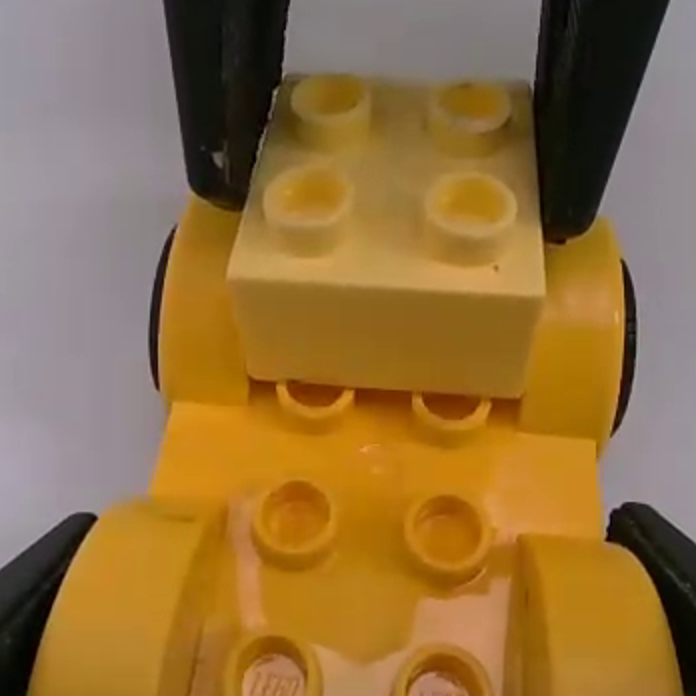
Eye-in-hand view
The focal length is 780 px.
How wide is the pale yellow brick from the gripper's point of view? Tell me briefly.
Something like 3.3 cm.

Estimate depth: the pale yellow brick. Tell me briefly.
About 8.6 cm.

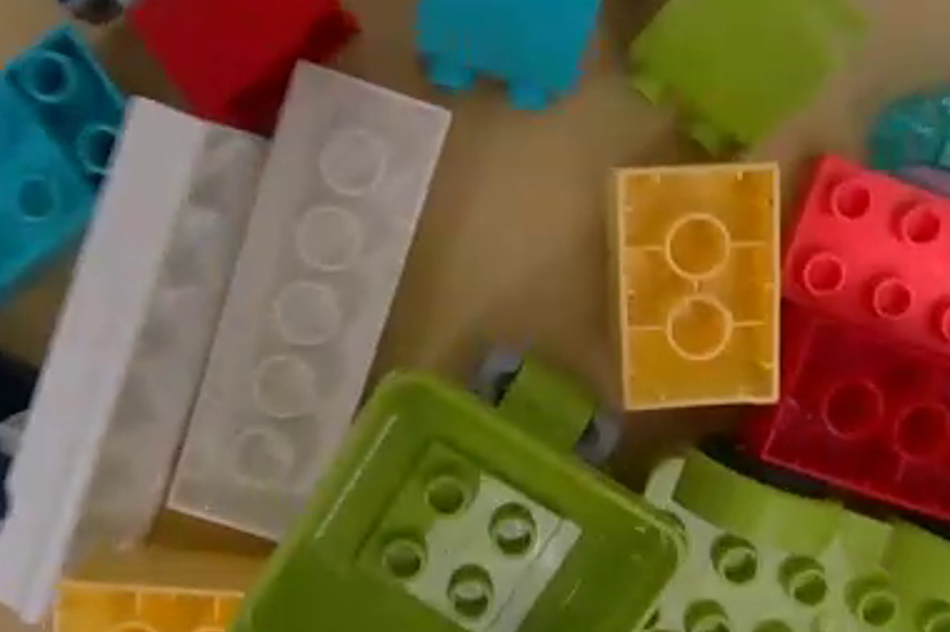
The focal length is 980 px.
How wide is the white brick at (313, 303) from the gripper's point of view? Tell me briefly.
Something like 3.3 cm.

Estimate depth: the green tub. Tell me briefly.
About 18.4 cm.

